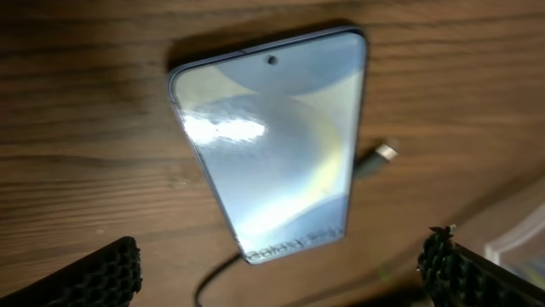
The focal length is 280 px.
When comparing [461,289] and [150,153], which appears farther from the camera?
[150,153]

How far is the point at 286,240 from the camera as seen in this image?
19.8 centimetres

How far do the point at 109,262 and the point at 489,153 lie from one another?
0.245m

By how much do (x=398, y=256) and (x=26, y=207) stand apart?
0.343 metres

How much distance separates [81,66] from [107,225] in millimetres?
92

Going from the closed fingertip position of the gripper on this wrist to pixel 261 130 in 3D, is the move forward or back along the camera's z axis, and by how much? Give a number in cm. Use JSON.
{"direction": "forward", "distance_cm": 2.5}

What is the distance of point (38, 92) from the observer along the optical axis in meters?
0.090

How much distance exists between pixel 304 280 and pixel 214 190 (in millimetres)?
205

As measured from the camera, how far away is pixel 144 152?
11.9cm

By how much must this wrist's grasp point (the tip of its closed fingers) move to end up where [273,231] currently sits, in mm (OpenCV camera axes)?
(1, 18, 90)

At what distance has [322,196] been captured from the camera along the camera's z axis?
172 millimetres

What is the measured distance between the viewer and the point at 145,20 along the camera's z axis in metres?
0.084

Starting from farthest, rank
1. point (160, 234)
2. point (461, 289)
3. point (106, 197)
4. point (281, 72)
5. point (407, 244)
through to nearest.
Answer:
1. point (407, 244)
2. point (160, 234)
3. point (106, 197)
4. point (281, 72)
5. point (461, 289)

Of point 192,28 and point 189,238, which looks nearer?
point 192,28

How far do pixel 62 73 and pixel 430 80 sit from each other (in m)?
0.153

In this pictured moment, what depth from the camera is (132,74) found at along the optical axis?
9.5 centimetres

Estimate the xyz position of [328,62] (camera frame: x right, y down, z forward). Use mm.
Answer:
(21, -35, 107)

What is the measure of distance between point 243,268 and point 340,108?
0.167 metres

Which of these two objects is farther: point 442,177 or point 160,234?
point 442,177

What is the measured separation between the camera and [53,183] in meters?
0.117

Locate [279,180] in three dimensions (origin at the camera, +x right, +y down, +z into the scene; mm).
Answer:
(3, 14, 148)

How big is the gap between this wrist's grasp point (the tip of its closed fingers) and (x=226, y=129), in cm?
5.1

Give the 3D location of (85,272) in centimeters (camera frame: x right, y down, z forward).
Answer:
(-4.6, 2.9, 6.7)

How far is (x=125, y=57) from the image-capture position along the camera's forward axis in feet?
0.295

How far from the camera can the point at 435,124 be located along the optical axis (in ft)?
0.530

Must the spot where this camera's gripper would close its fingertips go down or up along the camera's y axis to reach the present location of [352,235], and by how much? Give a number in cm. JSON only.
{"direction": "down", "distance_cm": 3.8}

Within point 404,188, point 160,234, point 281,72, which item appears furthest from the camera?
point 404,188
